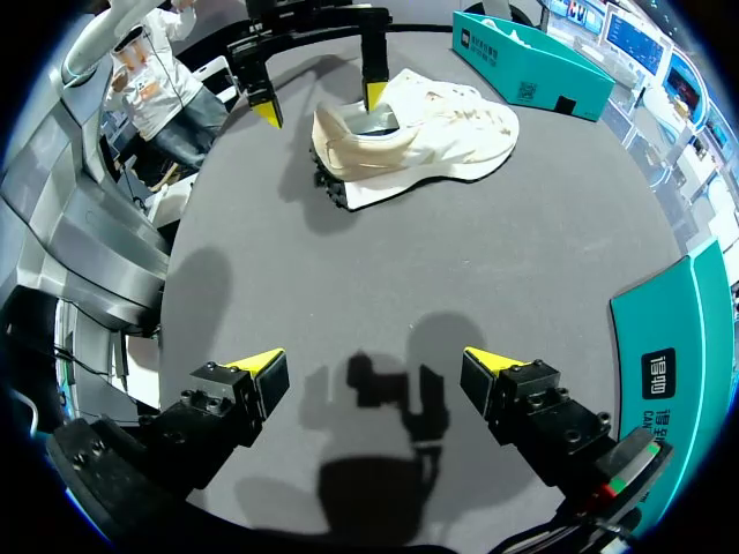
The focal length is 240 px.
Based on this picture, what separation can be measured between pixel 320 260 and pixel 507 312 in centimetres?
20.3

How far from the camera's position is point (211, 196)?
0.325 metres

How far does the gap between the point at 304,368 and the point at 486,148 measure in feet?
1.038

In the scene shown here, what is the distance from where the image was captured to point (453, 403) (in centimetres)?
19.1

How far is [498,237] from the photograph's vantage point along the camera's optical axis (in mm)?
249

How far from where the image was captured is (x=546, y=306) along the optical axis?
212 millimetres

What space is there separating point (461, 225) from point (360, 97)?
0.326 meters

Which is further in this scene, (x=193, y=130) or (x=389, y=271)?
(x=193, y=130)

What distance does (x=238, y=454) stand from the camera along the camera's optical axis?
179 mm

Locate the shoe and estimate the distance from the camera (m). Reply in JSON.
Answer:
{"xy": [438, 139], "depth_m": 0.218}

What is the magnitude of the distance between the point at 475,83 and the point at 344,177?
16.42 inches

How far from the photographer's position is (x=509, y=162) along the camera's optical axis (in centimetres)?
29.0

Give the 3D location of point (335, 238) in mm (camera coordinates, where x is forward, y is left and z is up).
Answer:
(268, 43, 31)

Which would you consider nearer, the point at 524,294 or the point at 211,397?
the point at 211,397

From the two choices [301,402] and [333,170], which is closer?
[301,402]

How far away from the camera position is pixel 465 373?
0.353ft

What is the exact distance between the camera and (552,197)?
262mm

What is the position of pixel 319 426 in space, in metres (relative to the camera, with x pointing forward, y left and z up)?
(0.193, 0.053, -0.153)
